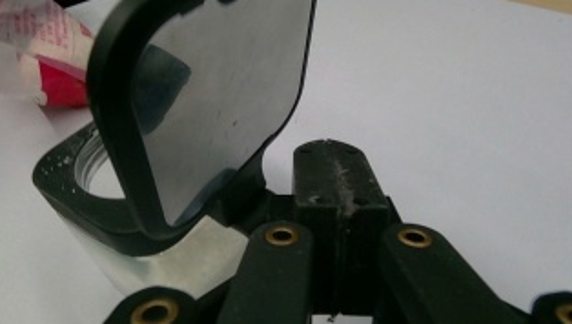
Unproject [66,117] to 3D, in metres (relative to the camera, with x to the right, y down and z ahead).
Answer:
(-0.184, -0.038, 0.329)

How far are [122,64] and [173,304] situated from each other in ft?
0.13

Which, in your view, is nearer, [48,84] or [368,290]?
[368,290]

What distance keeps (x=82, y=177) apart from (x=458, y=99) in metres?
0.25

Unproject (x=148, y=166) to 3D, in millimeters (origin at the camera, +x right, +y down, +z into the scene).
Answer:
(-29, 1, 83)

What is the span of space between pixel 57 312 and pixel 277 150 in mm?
154

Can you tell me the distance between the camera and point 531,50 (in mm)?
320

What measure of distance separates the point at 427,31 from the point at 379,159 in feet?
0.57

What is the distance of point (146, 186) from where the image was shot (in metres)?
0.09

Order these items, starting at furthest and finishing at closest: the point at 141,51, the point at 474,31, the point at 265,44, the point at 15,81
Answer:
the point at 474,31 → the point at 15,81 → the point at 265,44 → the point at 141,51

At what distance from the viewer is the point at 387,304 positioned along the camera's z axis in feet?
0.23

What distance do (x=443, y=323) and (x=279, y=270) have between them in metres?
0.03

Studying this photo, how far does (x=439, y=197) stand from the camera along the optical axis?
0.23 metres

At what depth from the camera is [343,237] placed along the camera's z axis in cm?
7.7

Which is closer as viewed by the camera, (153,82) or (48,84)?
(153,82)

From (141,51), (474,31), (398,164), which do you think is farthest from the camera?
(474,31)

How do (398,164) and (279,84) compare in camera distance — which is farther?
(398,164)

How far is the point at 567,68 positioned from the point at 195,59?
323mm

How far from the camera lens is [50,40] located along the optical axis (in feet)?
0.95

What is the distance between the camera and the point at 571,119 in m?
0.26

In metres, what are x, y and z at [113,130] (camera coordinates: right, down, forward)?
(-0.031, -0.006, 0.071)

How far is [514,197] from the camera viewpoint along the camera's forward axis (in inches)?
8.68

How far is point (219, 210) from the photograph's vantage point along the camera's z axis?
122mm
